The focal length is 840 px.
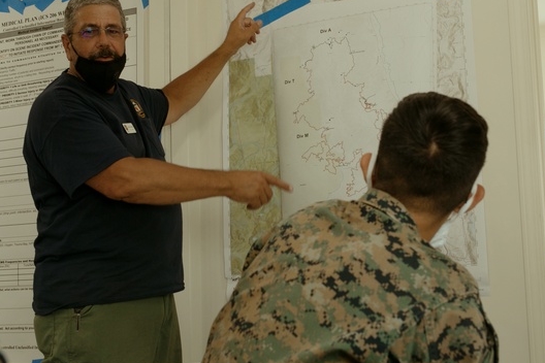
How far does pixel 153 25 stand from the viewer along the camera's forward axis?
289 centimetres

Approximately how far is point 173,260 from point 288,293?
48.7 inches

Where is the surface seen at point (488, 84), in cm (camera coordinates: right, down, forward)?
(63, -28, 242)

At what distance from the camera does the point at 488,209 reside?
240 centimetres

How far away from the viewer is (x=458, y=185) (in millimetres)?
1443

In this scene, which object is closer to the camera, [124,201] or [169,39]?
[124,201]

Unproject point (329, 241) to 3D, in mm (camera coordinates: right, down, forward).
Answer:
(89, 93, 1305)

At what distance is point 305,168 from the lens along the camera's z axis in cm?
265

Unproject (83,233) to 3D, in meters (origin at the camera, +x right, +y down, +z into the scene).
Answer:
(-0.51, 0.14, 2.30)

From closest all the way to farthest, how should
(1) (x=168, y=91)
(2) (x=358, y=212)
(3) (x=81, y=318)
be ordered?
(2) (x=358, y=212) → (3) (x=81, y=318) → (1) (x=168, y=91)

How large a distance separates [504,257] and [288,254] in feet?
4.07

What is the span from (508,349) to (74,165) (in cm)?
130

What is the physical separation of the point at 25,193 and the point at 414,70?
1540 mm

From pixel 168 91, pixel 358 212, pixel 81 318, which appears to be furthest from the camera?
pixel 168 91

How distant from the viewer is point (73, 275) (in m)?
2.30

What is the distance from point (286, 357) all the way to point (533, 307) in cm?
132

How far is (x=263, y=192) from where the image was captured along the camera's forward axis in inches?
94.3

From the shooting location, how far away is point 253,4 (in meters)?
2.76

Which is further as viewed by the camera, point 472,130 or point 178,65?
point 178,65

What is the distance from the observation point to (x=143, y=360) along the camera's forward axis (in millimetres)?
2359

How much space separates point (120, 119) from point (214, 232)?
0.57 meters

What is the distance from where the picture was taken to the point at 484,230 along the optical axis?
2.40 m

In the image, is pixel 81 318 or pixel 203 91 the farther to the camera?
pixel 203 91
